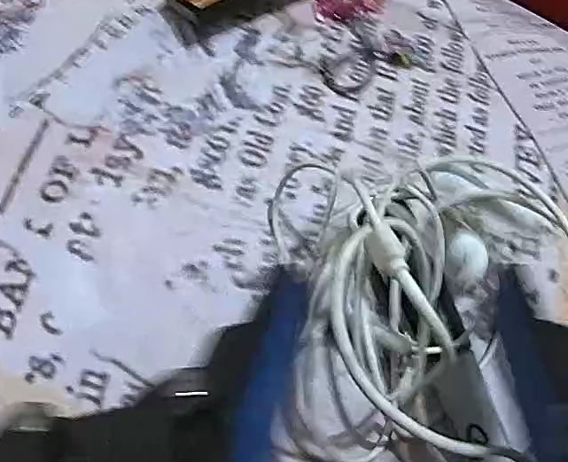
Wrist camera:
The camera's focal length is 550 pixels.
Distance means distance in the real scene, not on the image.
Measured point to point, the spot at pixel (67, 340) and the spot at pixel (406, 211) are 9 cm apart.
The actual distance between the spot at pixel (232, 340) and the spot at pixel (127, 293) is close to 4 cm.
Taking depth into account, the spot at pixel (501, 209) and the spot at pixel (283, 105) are 7 cm apart.
